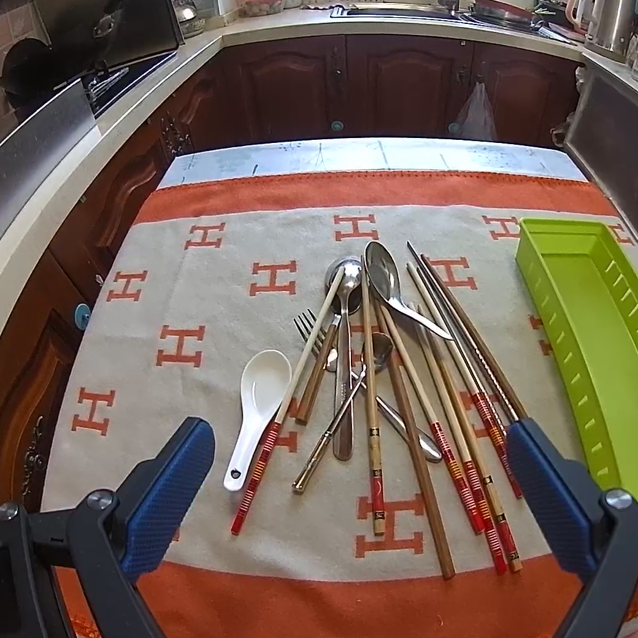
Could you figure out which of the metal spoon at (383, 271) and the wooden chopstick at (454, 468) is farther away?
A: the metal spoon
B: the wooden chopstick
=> A
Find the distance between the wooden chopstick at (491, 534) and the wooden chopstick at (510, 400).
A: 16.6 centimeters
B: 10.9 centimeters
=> B
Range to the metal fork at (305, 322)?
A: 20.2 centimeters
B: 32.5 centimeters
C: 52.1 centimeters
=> B
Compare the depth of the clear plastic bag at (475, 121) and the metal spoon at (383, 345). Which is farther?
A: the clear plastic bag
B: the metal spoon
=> A
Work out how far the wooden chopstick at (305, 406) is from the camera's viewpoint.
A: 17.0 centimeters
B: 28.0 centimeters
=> B
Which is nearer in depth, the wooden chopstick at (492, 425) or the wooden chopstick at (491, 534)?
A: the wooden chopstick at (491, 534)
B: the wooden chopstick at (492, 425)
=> A
